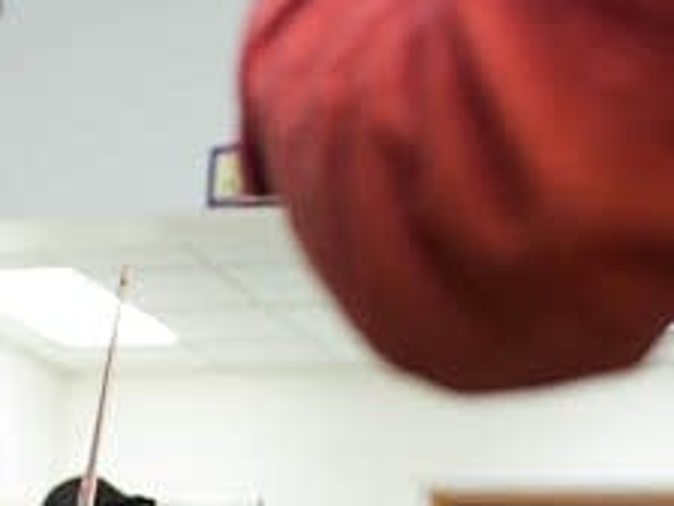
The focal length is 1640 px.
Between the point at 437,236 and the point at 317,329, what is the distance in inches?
261

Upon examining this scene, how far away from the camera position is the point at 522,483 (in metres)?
7.59

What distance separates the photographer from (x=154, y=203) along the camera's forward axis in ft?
16.7

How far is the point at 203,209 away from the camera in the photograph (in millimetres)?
5052

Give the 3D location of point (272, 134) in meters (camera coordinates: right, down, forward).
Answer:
(-0.02, -0.04, 0.58)

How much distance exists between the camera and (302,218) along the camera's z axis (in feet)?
1.86

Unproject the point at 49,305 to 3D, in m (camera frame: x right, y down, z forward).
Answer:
(-1.20, 0.22, 6.82)

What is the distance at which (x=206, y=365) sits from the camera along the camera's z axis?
25.7 feet

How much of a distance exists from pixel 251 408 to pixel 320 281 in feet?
24.1

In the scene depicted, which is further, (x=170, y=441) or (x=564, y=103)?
(x=170, y=441)

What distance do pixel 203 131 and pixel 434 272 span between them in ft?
15.2

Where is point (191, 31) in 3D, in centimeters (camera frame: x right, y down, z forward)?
(-46, -69, 520)

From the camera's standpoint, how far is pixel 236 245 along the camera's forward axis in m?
5.63

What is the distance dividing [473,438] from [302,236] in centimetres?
718

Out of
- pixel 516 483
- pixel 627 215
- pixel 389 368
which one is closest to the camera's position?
pixel 627 215

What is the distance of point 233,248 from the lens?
224 inches

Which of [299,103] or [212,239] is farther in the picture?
[212,239]

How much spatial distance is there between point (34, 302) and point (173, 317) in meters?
0.59

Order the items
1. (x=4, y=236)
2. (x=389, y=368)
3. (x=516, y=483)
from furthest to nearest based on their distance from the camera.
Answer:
(x=516, y=483) → (x=4, y=236) → (x=389, y=368)

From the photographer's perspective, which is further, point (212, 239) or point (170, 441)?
point (170, 441)

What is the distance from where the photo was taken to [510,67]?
502 mm

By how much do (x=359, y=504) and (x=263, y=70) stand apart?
7.20m

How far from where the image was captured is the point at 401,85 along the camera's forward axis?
1.74 feet
